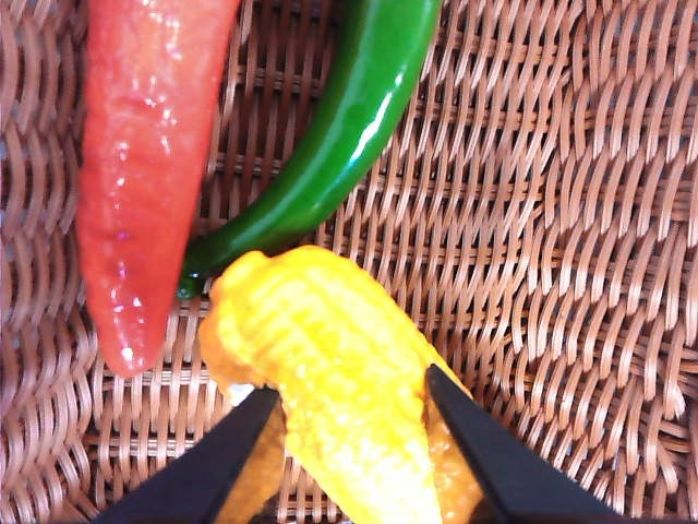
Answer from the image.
Question: i need the depth for the red pepper at <143, 164>
A. 202 millimetres
B. 115 millimetres
Answer: B

Question: the depth at point <241, 115>?
A. 147 millimetres
B. 95 millimetres
Answer: A

Question: Is it the case that point <96, 378> lies farther from the camera than the corn at <339, 382>?
A. Yes
B. No
Answer: A

